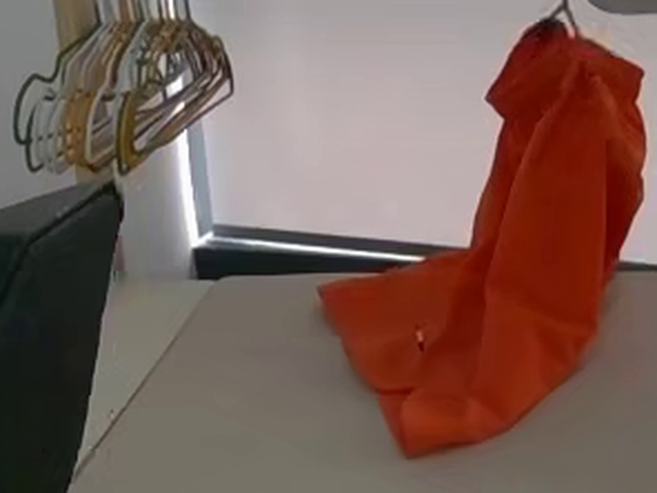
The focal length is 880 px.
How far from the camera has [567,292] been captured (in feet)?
1.99

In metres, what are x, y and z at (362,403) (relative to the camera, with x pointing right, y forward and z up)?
(0.023, 0.588, -0.102)

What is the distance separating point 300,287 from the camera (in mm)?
784

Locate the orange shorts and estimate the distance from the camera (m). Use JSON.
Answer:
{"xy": [549, 209], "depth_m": 0.604}

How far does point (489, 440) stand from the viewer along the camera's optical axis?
52.9cm

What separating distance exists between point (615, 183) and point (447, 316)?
153 mm

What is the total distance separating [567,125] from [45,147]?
1.320 ft

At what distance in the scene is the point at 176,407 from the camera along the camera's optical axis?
1.977 feet

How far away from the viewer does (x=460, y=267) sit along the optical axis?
657 millimetres

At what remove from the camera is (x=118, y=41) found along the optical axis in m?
0.77

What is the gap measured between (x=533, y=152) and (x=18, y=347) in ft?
1.85

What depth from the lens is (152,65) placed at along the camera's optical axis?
2.476 feet

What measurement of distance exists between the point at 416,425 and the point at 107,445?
0.19 metres

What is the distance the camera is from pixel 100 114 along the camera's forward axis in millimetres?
698

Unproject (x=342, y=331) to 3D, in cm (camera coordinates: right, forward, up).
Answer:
(1.1, 67.0, -6.3)

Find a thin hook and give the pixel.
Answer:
[569,16]
